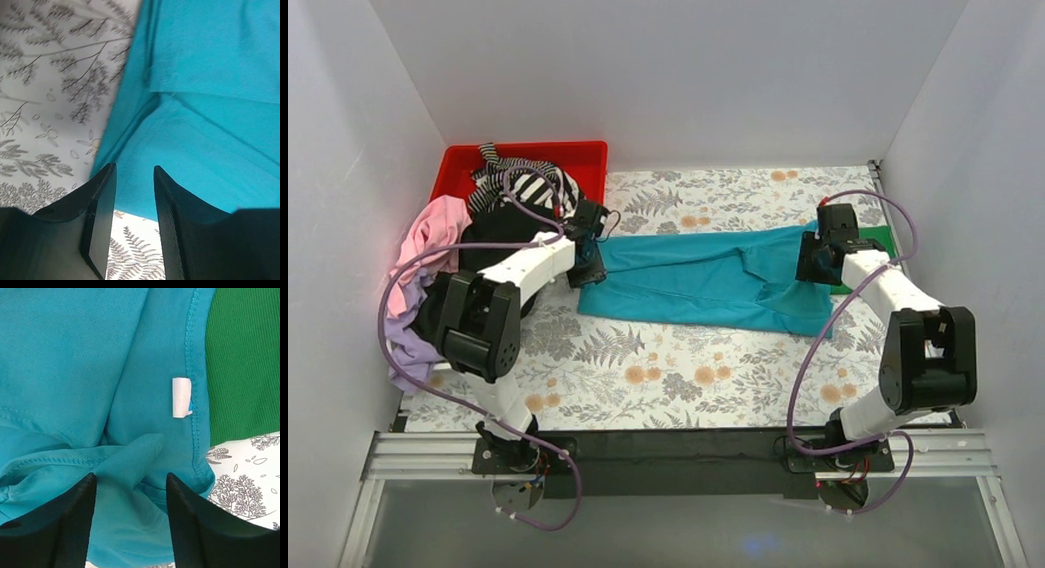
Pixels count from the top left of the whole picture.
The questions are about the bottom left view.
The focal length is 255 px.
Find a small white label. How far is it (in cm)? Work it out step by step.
Position in the image: (181, 398)
Edges: (181, 377), (182, 417)
Size in the image = sqrt((182 - 181)**2 + (417 - 377)**2) = 40 px
Real size ~ 2.6 cm
Distance from the camera = focal length * real size / size in the image = 255 * 2.6 / 40 = 16.6 cm
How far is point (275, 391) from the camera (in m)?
0.181
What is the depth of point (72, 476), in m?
0.196
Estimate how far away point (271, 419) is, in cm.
18.5
